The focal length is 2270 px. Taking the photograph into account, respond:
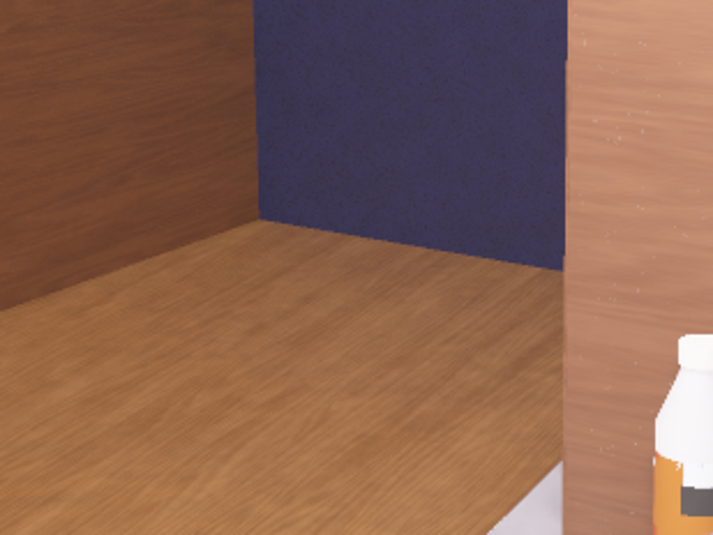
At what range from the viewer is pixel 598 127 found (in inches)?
55.25

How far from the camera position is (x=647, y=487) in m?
1.445

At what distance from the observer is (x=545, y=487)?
5.209 ft

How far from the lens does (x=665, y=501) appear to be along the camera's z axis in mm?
1367

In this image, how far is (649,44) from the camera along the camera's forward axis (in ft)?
4.490
